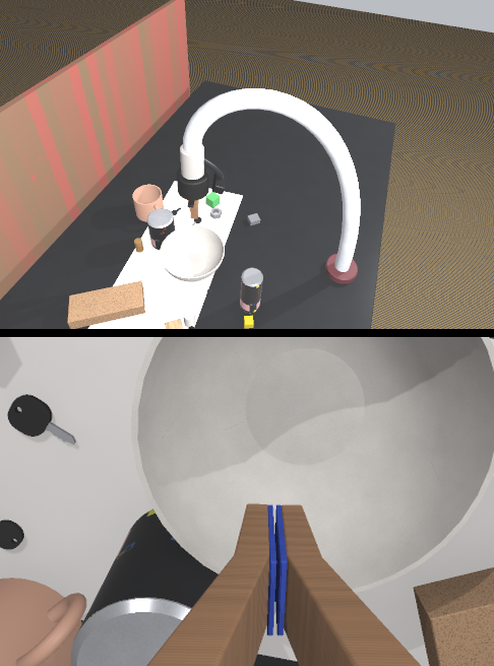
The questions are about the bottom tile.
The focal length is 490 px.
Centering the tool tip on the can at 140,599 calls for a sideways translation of 57 millimetres to the left.
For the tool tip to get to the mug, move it 154 millimetres to the left, 127 millimetres down and 132 millimetres forward.
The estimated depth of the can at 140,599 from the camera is 217 millimetres.
